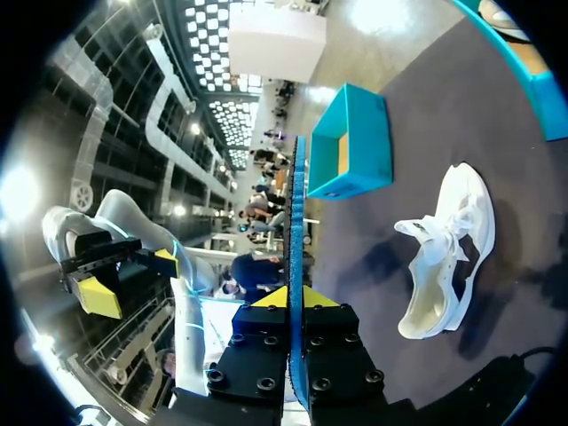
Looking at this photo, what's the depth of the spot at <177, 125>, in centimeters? 494.4 centimeters
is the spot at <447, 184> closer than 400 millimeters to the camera yes
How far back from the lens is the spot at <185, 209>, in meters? 6.152 meters
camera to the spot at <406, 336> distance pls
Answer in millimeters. 201 millimeters
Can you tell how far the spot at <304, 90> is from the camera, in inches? 201.4 inches
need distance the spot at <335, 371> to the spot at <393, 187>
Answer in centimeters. 47.9 centimeters
